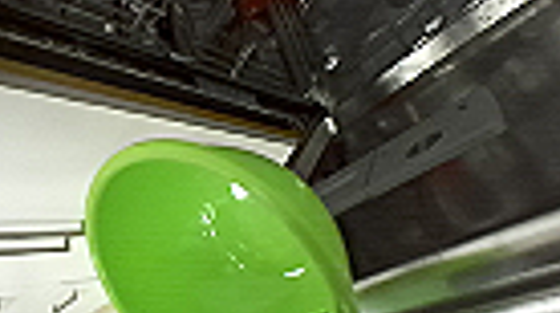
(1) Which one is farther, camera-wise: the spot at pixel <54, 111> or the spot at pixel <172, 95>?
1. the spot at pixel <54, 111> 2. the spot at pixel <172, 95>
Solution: 2.
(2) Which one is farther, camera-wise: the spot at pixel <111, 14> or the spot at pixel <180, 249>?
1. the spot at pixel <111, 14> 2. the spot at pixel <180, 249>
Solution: 1.
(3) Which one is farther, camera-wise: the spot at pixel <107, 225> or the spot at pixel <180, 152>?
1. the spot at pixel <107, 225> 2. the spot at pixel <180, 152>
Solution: 1.
